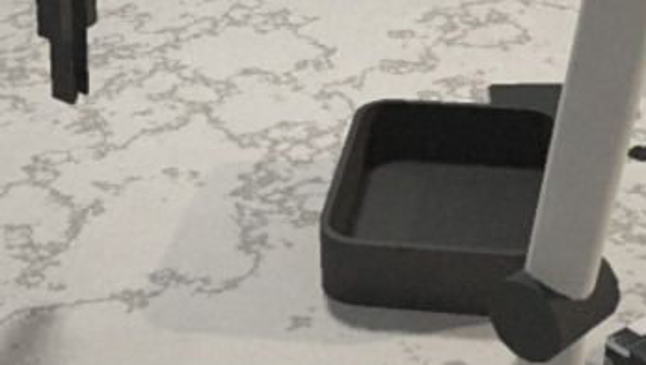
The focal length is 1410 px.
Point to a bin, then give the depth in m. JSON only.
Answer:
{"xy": [432, 200], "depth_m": 1.318}

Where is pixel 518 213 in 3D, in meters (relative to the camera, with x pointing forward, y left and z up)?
(1.294, -0.179, -0.028)

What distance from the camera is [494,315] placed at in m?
0.850

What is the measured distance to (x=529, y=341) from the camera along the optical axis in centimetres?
83.7

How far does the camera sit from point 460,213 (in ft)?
4.253

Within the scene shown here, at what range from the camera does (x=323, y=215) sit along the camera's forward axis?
1188 millimetres

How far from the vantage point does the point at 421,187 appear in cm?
133.9

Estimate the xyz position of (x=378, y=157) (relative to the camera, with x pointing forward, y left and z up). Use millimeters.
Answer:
(1391, -55, 25)

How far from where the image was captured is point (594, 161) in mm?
765

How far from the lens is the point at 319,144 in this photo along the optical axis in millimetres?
1424

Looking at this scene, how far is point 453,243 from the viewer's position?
1253 mm
